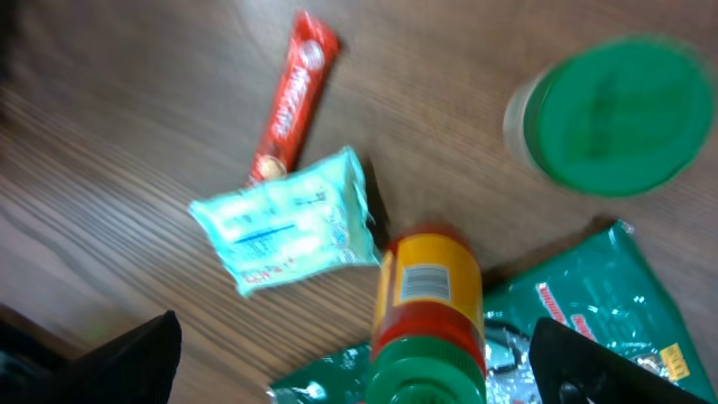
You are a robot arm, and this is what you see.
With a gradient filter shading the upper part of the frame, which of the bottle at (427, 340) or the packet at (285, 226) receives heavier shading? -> the packet
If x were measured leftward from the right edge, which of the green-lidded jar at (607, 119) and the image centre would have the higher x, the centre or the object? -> the centre
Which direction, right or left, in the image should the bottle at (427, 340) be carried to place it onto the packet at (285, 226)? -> left
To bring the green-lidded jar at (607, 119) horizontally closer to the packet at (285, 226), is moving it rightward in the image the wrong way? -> yes
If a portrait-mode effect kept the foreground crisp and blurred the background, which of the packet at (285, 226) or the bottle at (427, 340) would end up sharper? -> the bottle
